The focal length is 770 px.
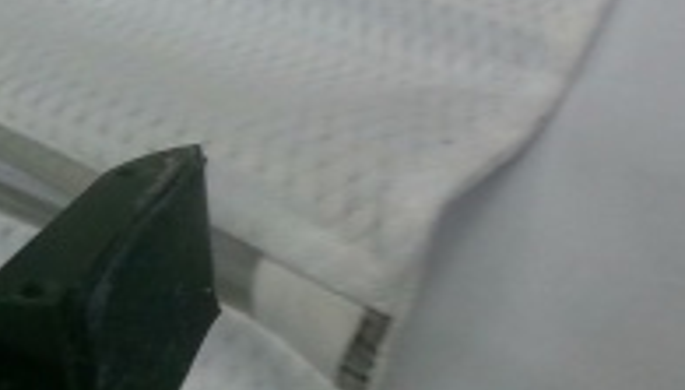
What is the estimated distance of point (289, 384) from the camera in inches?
6.24

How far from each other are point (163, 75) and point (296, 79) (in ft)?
0.12

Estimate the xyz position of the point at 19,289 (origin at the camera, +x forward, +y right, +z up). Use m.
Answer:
(0.073, -0.028, -0.008)

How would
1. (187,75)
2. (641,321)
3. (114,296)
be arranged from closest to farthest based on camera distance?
(114,296) → (641,321) → (187,75)

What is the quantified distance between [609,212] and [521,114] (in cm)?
3.6

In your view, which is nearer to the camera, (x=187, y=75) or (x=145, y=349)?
(x=145, y=349)

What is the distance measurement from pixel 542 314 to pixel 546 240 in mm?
18

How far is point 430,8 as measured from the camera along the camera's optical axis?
0.703 feet

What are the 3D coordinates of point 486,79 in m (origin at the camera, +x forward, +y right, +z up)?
(0.195, 0.038, 0.030)

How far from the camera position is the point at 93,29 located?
0.23m

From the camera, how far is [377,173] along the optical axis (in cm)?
17.4

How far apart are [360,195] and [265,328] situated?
3.5 cm

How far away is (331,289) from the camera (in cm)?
15.7

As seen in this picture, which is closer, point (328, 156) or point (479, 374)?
point (479, 374)

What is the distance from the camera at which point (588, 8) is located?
0.20 meters

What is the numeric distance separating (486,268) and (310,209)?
4.0cm

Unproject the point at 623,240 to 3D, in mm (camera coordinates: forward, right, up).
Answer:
(160, 61, -10)

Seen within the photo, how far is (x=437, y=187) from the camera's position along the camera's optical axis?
0.17m

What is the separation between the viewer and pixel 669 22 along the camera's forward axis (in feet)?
0.64

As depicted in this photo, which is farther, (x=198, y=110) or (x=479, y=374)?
(x=198, y=110)

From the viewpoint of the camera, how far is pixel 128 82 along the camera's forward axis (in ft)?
0.69

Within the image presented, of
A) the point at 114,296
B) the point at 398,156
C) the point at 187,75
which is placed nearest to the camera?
the point at 114,296
